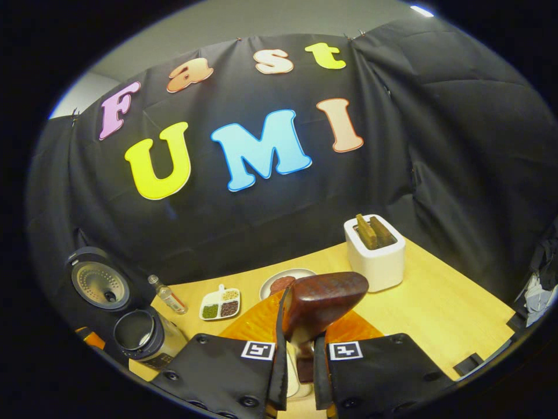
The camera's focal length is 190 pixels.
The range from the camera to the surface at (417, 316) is 27.2 centimetres.
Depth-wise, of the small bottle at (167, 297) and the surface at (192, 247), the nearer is the small bottle at (167, 297).
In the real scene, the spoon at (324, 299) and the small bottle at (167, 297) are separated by 65.6 centimetres, point to point.
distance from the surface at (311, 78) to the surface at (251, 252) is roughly 93.7 centimetres
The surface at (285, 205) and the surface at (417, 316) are 62.7 centimetres apart.
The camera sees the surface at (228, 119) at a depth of 64.7 centimetres.
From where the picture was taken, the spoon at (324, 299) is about 6.2 centimetres away.
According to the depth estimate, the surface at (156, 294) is 67.5 centimetres from the camera.
